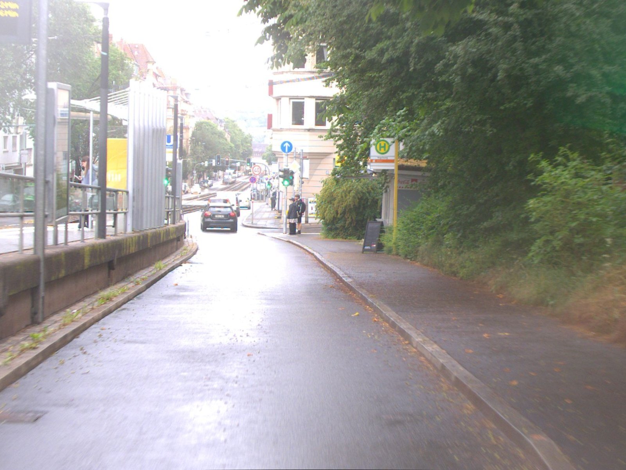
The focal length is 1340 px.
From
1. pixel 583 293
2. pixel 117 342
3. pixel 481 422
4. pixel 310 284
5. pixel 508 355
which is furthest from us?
pixel 310 284

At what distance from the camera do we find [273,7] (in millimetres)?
30512

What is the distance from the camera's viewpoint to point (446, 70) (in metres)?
21.2

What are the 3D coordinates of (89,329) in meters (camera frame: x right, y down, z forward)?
(-2.58, 1.08, 15.43)

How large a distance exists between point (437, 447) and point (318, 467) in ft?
3.43

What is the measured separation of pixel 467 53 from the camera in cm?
1984

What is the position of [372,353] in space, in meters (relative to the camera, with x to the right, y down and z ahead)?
(0.62, 1.22, 13.96)

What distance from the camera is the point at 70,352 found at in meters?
13.7

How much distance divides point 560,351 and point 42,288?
580 centimetres

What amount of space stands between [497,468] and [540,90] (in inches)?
515

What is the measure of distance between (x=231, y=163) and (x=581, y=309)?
6048 cm

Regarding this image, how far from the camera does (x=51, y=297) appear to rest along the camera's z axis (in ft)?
50.7

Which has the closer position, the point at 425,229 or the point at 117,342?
the point at 117,342

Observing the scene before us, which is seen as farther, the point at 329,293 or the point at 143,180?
the point at 143,180

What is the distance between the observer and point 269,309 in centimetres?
1958

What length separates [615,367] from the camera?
1208 cm

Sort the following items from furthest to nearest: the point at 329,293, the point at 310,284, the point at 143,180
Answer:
the point at 143,180 > the point at 310,284 > the point at 329,293

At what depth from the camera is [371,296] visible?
22.2m

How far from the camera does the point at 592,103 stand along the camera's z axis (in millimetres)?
20104

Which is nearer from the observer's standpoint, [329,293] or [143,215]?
[329,293]

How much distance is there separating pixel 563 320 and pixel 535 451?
8.94 m

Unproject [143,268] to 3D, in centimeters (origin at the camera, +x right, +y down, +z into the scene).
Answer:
(-346, 68, 2736)

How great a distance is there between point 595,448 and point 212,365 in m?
5.41
